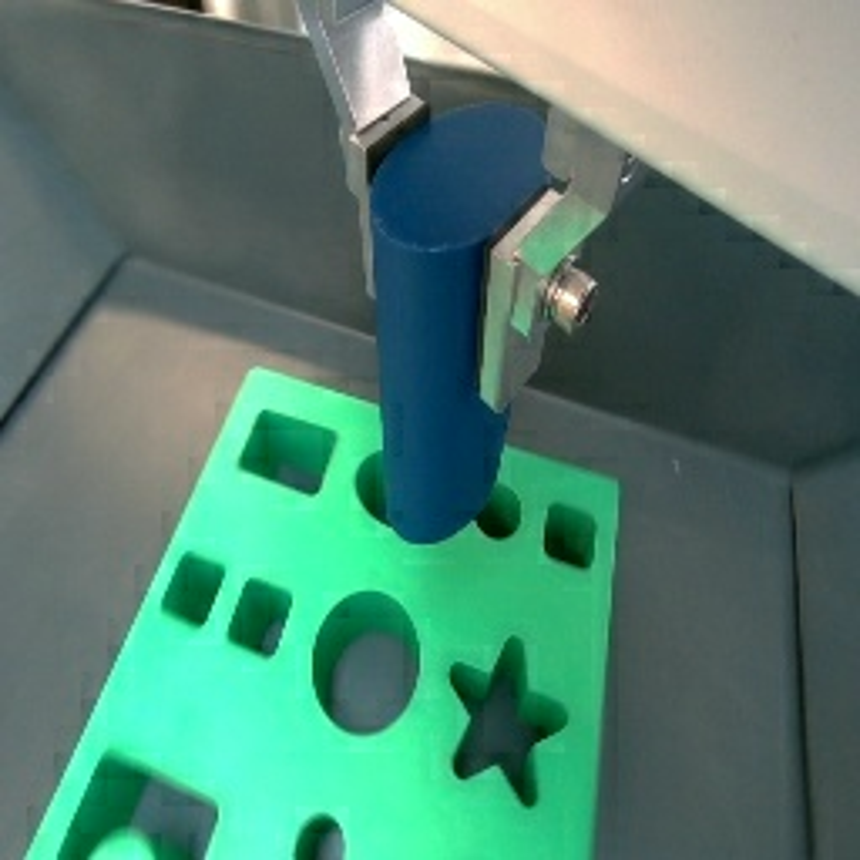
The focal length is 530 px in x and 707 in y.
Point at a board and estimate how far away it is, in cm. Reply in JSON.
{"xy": [250, 539], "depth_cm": 28.5}
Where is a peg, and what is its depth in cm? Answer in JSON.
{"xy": [448, 337], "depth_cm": 12.2}
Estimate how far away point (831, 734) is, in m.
0.269
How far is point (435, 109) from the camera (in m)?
0.309
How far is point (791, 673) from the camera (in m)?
0.297
